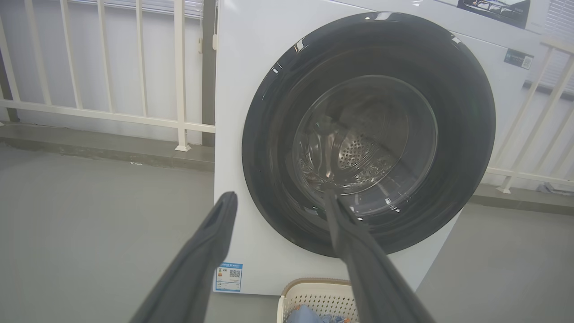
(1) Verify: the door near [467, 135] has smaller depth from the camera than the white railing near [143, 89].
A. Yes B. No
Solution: A
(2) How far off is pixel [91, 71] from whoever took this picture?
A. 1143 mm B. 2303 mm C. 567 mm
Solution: A
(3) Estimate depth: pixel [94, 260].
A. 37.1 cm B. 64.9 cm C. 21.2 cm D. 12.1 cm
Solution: B
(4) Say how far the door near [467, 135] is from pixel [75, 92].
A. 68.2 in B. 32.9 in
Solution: A
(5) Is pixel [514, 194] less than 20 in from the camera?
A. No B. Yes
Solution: A
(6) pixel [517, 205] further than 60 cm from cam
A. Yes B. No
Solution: A
